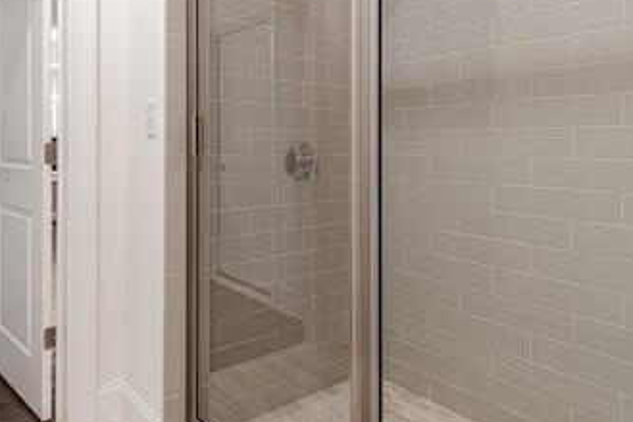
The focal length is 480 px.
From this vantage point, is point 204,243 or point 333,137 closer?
point 333,137

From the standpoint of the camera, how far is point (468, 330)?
193 centimetres

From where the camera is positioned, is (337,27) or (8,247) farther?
(8,247)

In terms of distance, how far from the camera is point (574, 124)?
1613mm

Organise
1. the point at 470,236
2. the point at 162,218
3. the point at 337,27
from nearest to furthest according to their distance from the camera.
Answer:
the point at 337,27 → the point at 162,218 → the point at 470,236

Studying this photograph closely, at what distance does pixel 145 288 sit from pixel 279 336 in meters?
0.50

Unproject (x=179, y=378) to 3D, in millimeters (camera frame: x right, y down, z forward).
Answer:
(-467, 547, 1666)

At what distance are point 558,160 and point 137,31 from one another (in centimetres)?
152

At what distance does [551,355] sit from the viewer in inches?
69.6

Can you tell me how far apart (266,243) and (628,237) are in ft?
3.60

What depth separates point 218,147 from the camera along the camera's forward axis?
1.59 metres

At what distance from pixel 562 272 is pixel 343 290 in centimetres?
84

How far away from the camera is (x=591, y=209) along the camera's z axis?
5.33ft

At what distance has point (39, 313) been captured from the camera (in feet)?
6.20

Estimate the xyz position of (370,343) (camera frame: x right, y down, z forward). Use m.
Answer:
(0.12, 0.30, 1.19)

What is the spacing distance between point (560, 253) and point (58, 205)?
5.75 feet

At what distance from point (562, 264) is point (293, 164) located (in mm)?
945

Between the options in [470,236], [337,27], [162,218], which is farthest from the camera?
[470,236]

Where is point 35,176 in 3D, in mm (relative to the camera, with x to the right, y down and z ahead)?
(-1140, -143, 1855)

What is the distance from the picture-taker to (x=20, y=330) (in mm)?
2065

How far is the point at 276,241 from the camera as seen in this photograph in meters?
1.64

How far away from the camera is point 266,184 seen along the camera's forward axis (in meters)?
1.60
